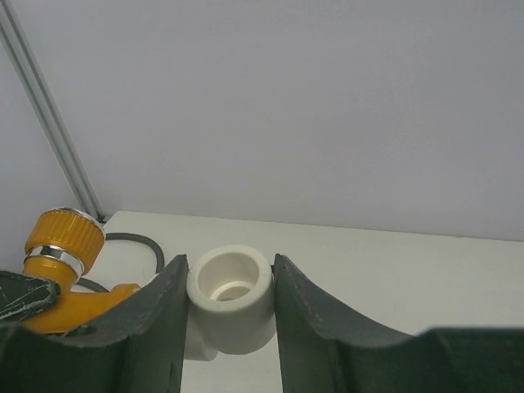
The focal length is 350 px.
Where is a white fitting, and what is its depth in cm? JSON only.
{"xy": [229, 281], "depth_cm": 14.6}
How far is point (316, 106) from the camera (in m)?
0.535
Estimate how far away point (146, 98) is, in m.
0.608
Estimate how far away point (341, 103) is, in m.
0.522
